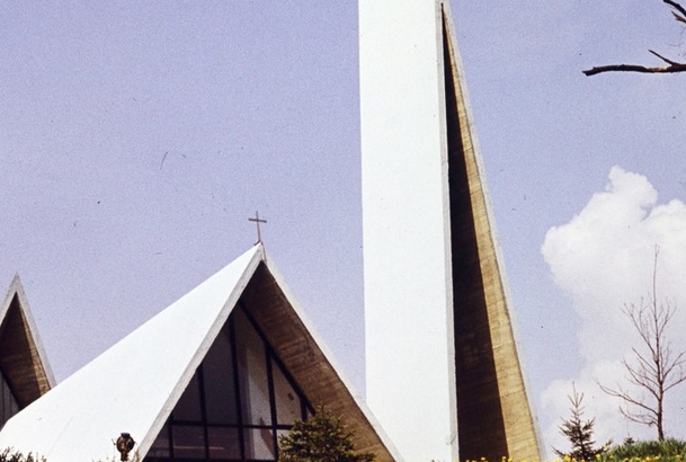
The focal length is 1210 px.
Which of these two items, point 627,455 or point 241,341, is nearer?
point 627,455

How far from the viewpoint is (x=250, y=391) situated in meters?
24.1

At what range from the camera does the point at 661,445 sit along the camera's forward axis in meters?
18.0

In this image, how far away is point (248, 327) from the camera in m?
24.0

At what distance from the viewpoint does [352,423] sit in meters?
22.5

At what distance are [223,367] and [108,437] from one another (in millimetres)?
3978

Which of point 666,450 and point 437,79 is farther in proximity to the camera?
point 437,79

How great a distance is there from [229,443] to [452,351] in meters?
4.70

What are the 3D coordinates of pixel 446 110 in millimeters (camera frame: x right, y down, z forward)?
(2199, -2546, 25627)

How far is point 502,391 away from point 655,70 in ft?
24.3

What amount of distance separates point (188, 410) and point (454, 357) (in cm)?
532

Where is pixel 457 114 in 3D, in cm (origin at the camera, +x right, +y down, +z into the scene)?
(244, -247, 2563)

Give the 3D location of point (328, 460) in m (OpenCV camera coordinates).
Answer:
(-0.25, 3.88, 20.50)

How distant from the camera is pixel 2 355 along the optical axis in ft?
107

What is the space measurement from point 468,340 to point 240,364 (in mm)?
4715

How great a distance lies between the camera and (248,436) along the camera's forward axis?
78.5 ft

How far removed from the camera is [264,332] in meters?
23.7

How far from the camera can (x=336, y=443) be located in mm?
20798

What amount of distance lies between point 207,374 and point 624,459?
9092 millimetres

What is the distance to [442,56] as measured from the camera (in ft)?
83.0
